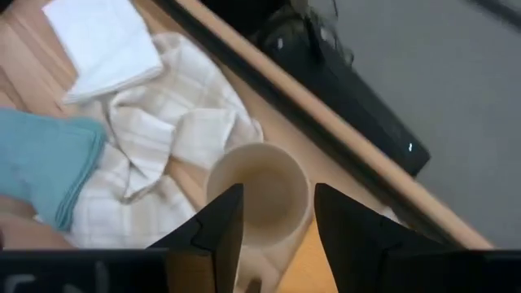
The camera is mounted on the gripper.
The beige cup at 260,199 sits 0.118 m from the gripper's fingertips.
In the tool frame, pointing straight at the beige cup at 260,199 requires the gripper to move down.
